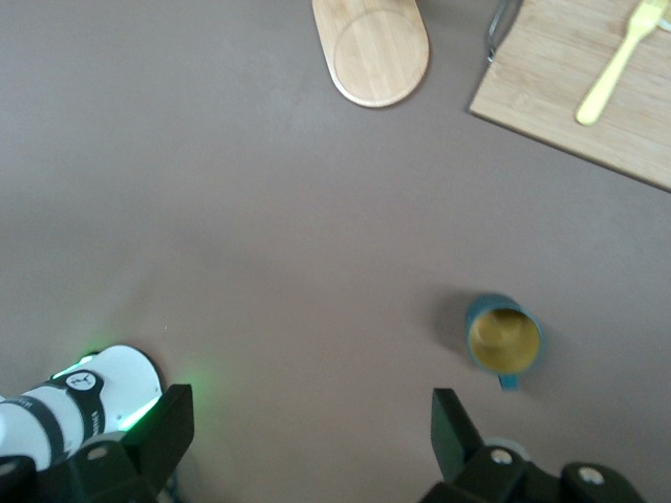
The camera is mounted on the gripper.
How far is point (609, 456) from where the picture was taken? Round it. Roughly 53 cm.
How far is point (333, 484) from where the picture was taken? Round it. Roughly 63 cm.
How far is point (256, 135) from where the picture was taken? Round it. Roughly 61 cm.
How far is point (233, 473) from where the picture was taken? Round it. Roughly 67 cm.
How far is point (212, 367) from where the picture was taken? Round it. Roughly 67 cm.
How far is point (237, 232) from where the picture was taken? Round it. Roughly 63 cm.
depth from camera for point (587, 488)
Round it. Roughly 9 cm.
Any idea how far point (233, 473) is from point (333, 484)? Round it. Roughly 17 cm.
